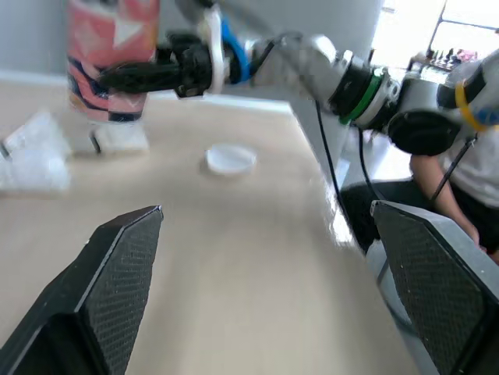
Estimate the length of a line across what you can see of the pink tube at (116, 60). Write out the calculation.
Physical size ~ 7.4 cm
Endpoints: (69, 60), (146, 61)
Apparent size = sqrt((146 - 69)**2 + (61 - 60)**2) = 77 px
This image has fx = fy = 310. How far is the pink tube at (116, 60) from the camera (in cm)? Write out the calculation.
Distance = focal length * physical size / apparent size = 310 * 7.4 / 77 = 29.8 cm
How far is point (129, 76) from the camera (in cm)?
30.1
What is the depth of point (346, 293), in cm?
23.7
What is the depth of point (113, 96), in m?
0.319
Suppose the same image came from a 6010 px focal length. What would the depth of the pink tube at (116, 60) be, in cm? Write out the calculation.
Distance = focal length * physical size / apparent size = 6010 * 7.4 / 77 = 577.6 cm
